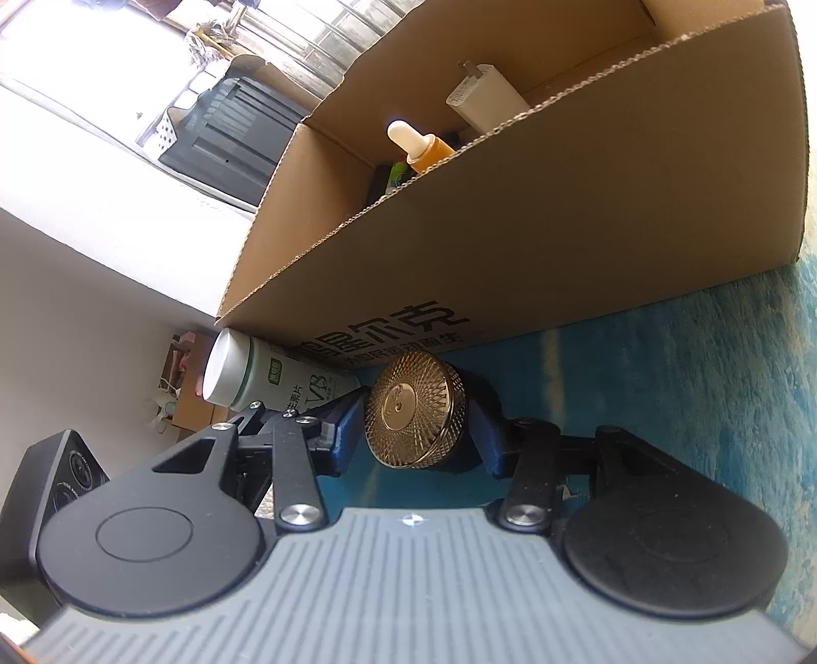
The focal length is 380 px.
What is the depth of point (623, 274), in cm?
12.2
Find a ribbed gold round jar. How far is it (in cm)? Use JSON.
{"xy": [414, 413], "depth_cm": 13.6}
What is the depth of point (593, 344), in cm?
15.8
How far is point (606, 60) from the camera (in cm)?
20.5
